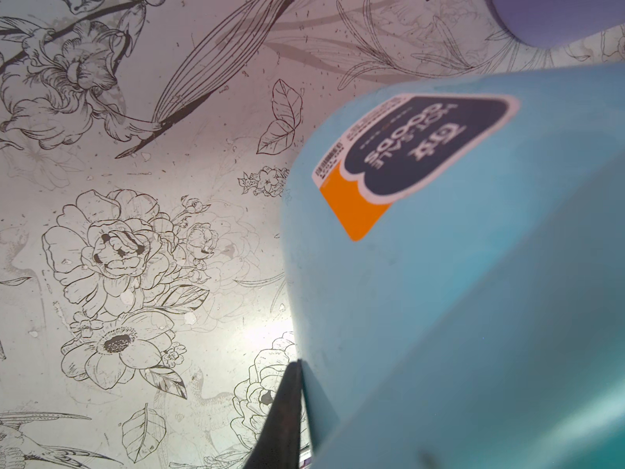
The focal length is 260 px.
Input: What's the 3D distance the surface at [277, 167] to the surface at [237, 20] (inches)? Answer in JSON.
Output: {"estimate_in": 5}
Input: i need the depth for the surface at [277, 167]
Report lengths in inches. Answer in JSON.
Output: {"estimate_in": 10}
Input: Guess how far the surface at [251, 249] is from the lens. Report lengths in inches. Answer in JSON.
Output: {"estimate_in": 10}
Input: From the camera's point of view, is the surface at [190, 393] or the surface at [237, 20] farther away? Answer in JSON.
Output: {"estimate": "surface at [190, 393]"}
Input: Can you tell how far the surface at [275, 359] is from the camera (inches)? Answer in JSON.
Output: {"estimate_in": 11}
Input: Compute the depth of the surface at [136, 105] in camera coordinates. Report lengths in inches. Answer in JSON.
Output: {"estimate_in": 9}
Input: The surface at [275, 359] is how far from the surface at [190, 393] (inches)? Answer in JSON.
Output: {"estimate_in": 3}
Input: is the surface at [81, 310] further away than 5.8 inches from cam
Answer in JSON.
Output: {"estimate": true}
